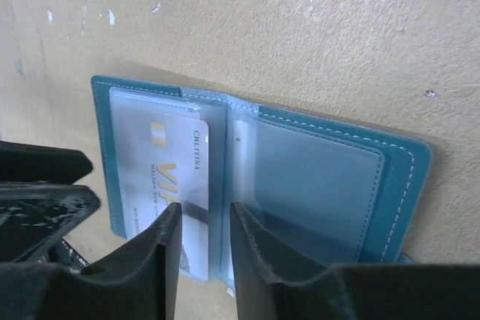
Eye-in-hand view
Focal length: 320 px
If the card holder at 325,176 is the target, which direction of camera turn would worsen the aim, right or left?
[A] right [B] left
[B] left
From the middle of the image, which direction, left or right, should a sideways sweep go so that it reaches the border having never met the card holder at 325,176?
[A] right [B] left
[B] left
